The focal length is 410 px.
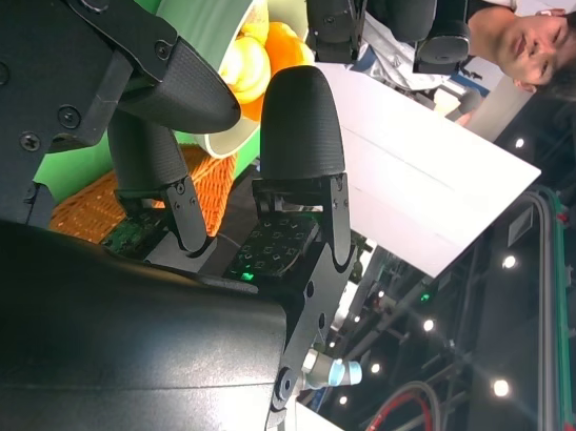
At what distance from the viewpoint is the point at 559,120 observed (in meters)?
5.19

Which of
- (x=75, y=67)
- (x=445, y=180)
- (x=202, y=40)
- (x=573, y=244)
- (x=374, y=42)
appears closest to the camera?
(x=75, y=67)

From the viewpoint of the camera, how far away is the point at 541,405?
2.87 metres

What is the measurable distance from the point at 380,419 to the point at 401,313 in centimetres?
151.7

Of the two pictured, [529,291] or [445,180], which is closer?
[445,180]

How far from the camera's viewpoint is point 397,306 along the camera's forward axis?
579.2 cm

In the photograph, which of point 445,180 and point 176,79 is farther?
point 445,180

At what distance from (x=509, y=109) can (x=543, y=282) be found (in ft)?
9.21

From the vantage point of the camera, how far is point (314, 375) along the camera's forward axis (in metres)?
1.30

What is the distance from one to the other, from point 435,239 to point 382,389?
2854 mm

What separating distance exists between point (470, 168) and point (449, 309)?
2.97 metres

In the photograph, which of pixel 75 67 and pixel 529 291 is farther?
pixel 529 291

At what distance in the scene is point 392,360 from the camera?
515.5 centimetres

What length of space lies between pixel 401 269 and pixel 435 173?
376.5 cm

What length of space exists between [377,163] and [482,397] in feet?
8.08

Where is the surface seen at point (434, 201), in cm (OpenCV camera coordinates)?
(93.7, -9.1, 260.9)

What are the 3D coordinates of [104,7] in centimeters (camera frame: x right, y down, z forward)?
(-3.2, -3.6, 7.0)

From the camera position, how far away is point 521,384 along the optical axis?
3321mm

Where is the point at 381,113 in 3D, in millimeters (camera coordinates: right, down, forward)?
(554, -608, 2408)

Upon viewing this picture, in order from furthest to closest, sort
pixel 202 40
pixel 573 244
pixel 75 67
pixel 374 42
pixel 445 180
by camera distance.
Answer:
pixel 573 244
pixel 445 180
pixel 374 42
pixel 202 40
pixel 75 67

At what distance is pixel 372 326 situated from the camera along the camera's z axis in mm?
5945

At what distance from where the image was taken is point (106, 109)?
7.4cm

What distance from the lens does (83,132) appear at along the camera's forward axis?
0.07m
